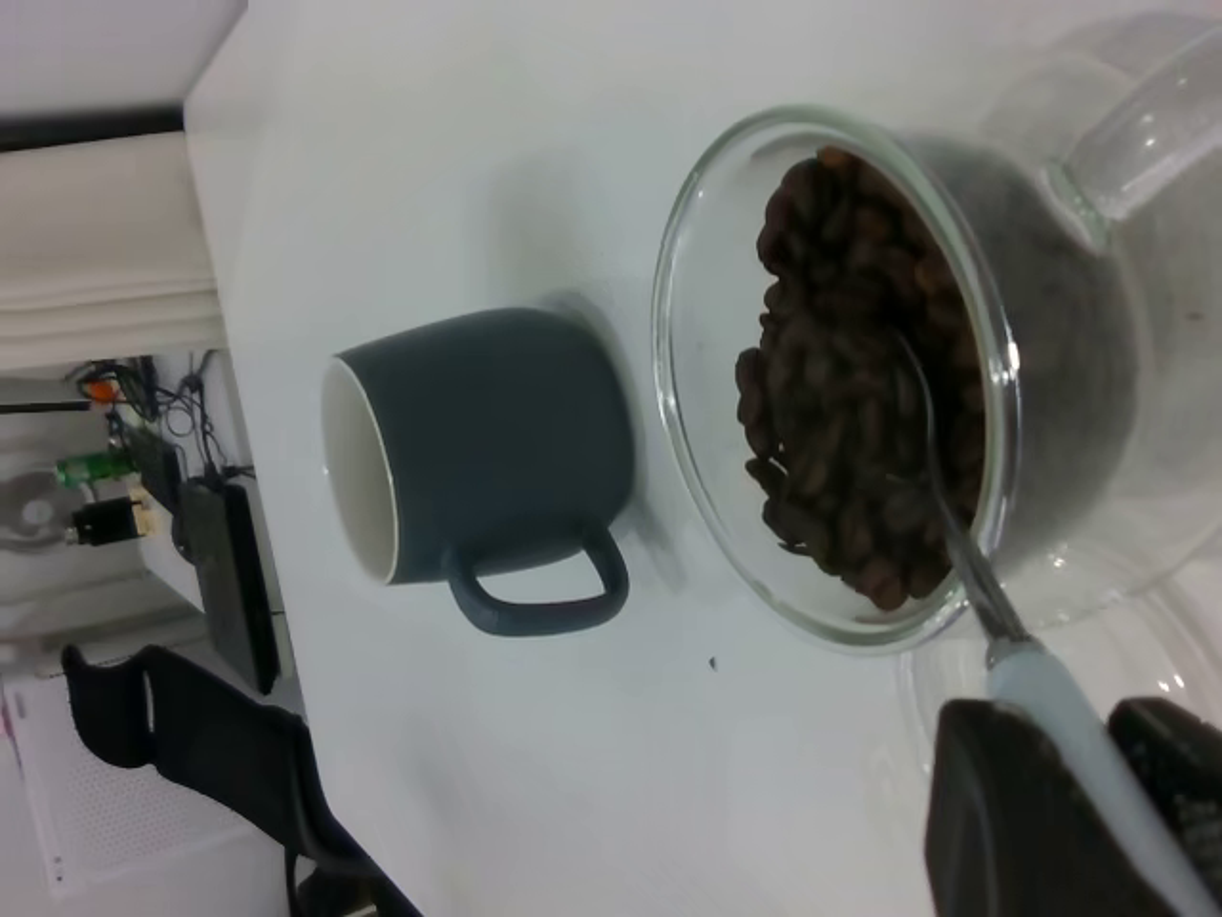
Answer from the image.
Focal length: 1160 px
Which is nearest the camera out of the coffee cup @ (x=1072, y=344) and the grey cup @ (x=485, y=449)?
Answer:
The coffee cup.
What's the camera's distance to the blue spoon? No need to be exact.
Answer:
Looks like 166 mm.
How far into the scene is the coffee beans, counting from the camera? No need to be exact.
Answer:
The camera is 183 mm from the coffee beans.
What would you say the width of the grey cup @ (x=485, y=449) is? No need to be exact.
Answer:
111 mm or so.
